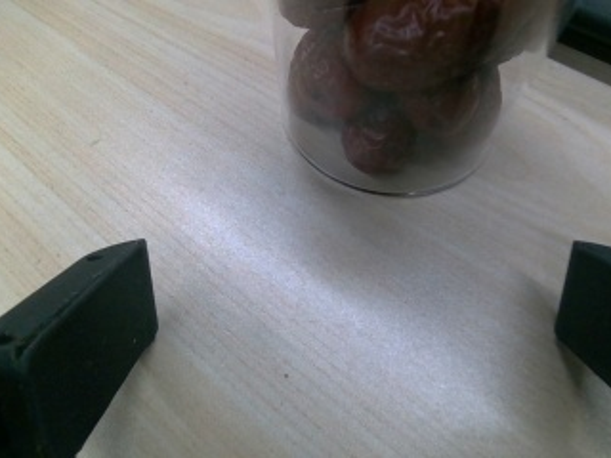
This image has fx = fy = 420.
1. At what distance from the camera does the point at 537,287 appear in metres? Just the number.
0.099
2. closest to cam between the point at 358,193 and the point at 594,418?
point at 594,418
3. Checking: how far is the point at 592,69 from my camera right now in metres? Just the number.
0.132
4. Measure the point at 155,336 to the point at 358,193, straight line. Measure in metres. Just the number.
0.062
